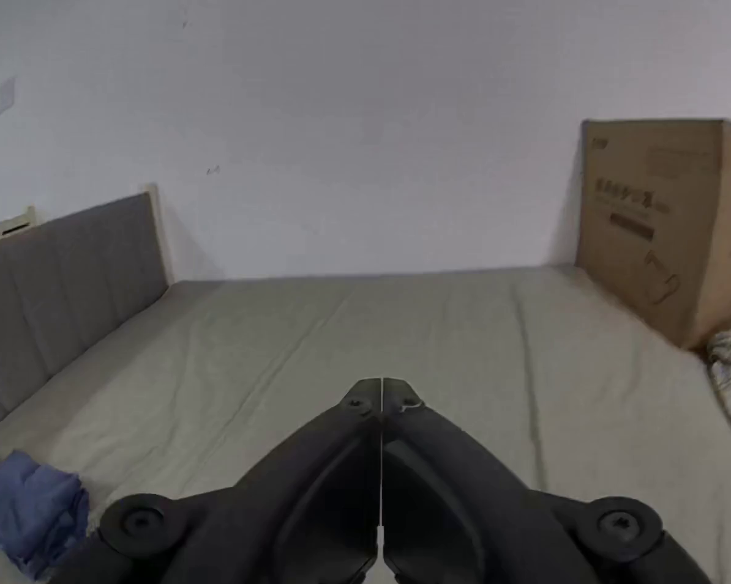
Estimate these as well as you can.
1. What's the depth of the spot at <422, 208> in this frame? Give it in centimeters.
Approximately 105 centimeters
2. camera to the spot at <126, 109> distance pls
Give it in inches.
Approximately 39 inches
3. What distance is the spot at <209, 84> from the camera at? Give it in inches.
Approximately 37 inches
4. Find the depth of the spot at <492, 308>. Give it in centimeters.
Approximately 86 centimeters
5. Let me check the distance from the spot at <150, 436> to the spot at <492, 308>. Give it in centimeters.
Approximately 81 centimeters
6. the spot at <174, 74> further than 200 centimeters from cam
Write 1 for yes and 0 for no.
0
